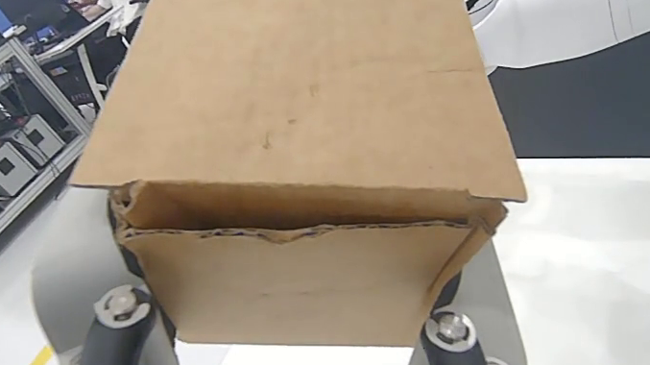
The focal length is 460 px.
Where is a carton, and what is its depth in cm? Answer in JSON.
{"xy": [295, 108], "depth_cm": 9.6}
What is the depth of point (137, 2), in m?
3.296
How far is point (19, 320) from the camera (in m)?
2.257
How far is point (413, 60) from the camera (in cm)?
10.4
